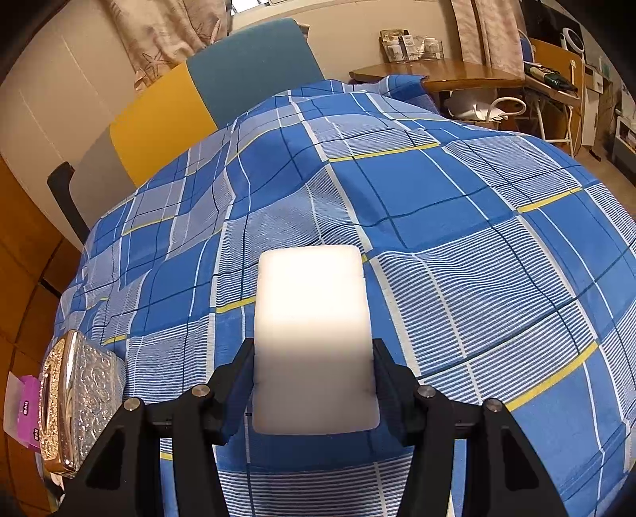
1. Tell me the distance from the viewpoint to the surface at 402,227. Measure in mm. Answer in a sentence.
The distance from the camera to the surface at 402,227 comes out to 226 mm.
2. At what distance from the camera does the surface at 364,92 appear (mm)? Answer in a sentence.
The distance from the camera to the surface at 364,92 comes out to 447 mm.
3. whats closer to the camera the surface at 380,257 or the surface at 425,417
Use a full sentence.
Of the surface at 425,417 and the surface at 380,257, the one nearer the lens is the surface at 425,417.
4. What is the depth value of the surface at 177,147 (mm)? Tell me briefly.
The depth of the surface at 177,147 is 639 mm.
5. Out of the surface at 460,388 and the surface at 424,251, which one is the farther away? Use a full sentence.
For the surface at 460,388 versus the surface at 424,251, the deeper object is the surface at 424,251.
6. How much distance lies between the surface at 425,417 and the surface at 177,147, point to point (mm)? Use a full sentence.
The Euclidean distance from the surface at 425,417 to the surface at 177,147 measures 897 mm.
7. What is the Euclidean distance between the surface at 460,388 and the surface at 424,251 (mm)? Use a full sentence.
The direct distance between the surface at 460,388 and the surface at 424,251 works out to 122 mm.
